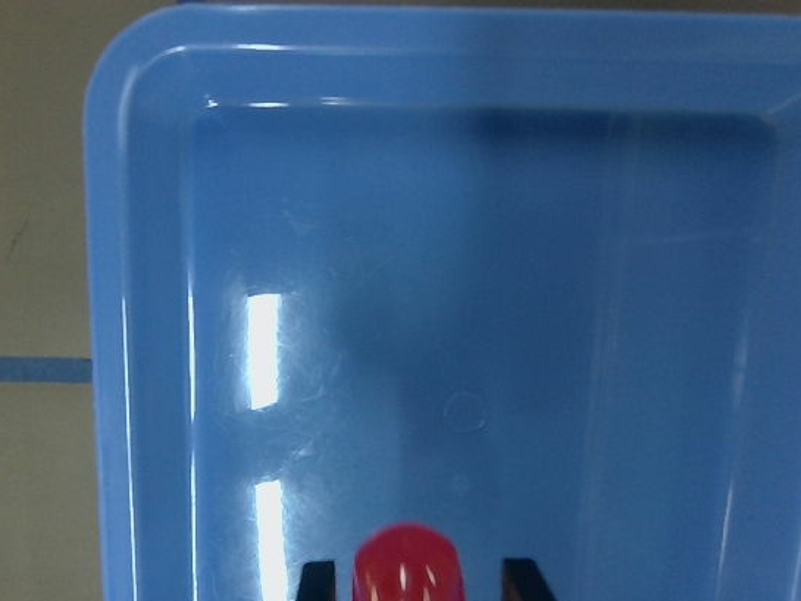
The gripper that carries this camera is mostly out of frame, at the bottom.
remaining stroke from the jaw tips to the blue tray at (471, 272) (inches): 4
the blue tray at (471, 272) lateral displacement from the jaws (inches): right by 1
